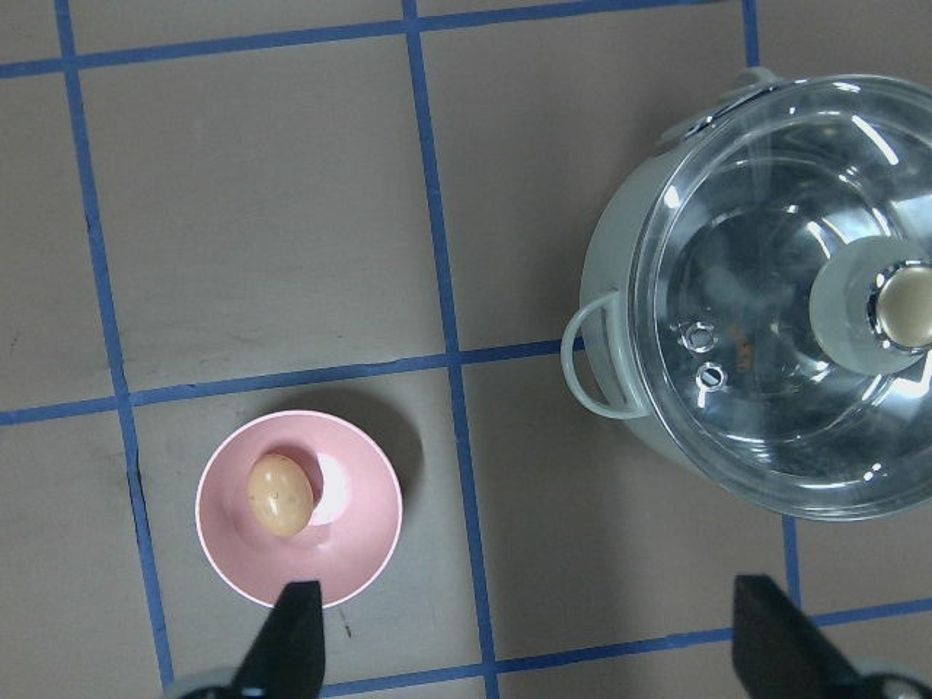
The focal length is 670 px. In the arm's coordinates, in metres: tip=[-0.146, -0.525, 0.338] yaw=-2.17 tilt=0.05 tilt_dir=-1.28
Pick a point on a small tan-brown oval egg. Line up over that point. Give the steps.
Small tan-brown oval egg: at (280, 491)
Where the gripper would land: (471, 400)
Gap right in the image ≈ -0.131 m
Gap up in the image ≈ -0.056 m
Image right, in the arm's axes = (cos(yaw), sin(yaw)) = (cos(-2.17), sin(-2.17)) = (-0.564, -0.826)
Image up, in the arm's axes = (-sin(yaw), cos(yaw)) = (0.826, -0.564)
Move = gap right * image right + gap up * image up = -0.131 * (-0.564, -0.826) + (-0.056) * (0.826, -0.564) = (0.028, 0.140) m
Goal = tip + move = (-0.146, -0.525) + (0.028, 0.140) = (-0.118, -0.385) m
Length of the move = sqrt(0.028^2 + 0.140^2) = 0.143 m
Lined up before the move (within 0.02 m)? 0.143 >= 0.02, so no
